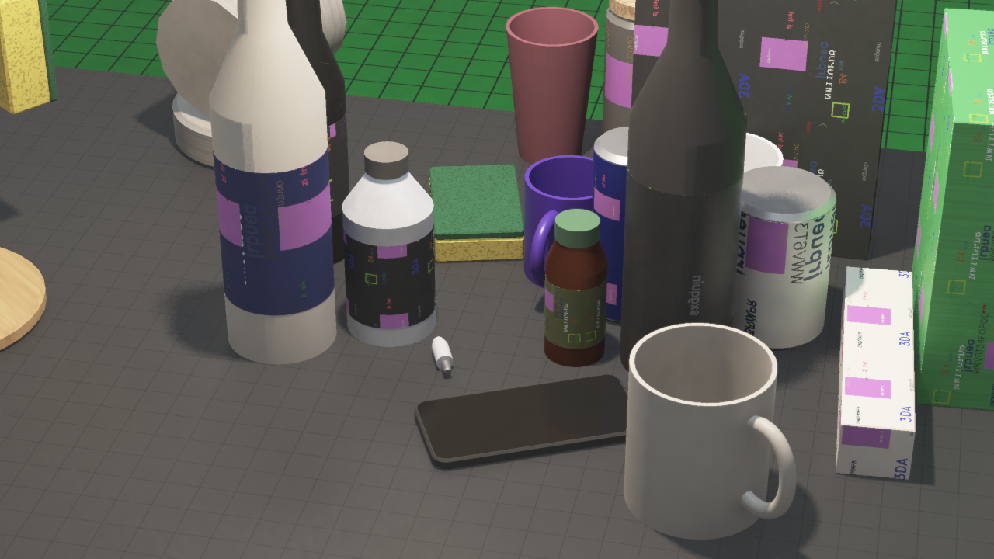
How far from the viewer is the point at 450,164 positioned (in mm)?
1679

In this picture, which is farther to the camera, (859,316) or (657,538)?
(859,316)

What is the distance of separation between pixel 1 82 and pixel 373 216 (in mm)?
301

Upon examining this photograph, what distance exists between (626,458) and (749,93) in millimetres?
338

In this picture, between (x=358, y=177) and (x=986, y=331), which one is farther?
(x=358, y=177)

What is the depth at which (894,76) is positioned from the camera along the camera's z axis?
11.302 ft

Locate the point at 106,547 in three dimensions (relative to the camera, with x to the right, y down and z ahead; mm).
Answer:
(-237, 163, 1268)

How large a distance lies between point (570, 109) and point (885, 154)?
0.264 metres

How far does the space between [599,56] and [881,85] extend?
2.047 meters

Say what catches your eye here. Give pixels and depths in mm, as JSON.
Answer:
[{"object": "bottle", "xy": [575, 291], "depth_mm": 1401}, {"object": "mug", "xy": [703, 444], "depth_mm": 1237}]

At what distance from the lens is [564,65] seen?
161.8cm

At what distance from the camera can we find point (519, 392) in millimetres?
1394

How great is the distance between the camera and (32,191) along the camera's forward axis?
1640 millimetres

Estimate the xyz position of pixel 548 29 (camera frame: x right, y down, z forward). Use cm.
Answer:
(4.1, -20.0, 167.3)

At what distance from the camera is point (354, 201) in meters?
1.416

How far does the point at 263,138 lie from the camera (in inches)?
52.89

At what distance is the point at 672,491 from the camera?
1.261 metres

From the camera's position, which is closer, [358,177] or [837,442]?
[837,442]
